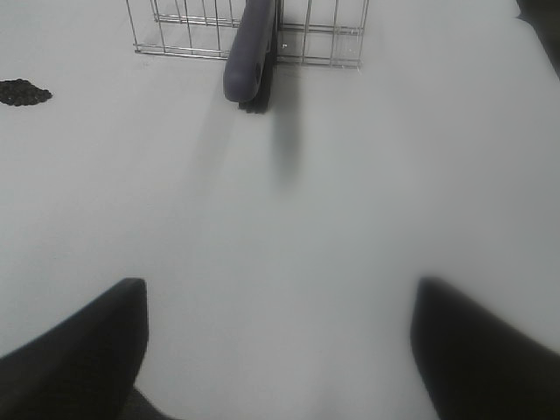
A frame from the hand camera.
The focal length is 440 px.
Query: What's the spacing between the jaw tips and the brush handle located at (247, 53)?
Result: 273 mm away.
